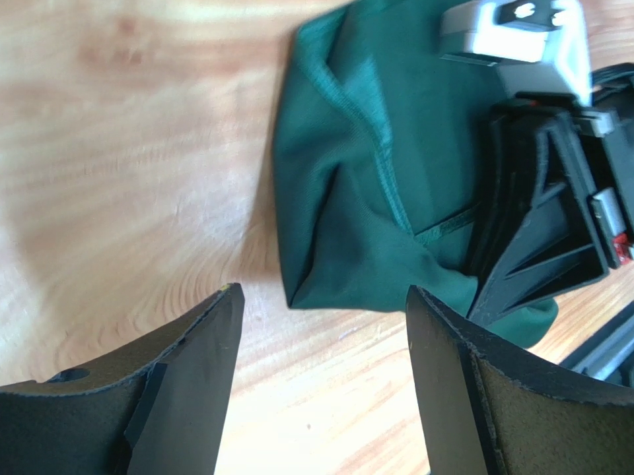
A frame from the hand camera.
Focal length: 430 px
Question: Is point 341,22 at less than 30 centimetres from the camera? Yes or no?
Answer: yes

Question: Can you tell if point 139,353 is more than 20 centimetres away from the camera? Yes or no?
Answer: no

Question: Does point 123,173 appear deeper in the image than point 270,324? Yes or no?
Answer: no

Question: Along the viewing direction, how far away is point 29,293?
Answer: roughly 15.6 centimetres

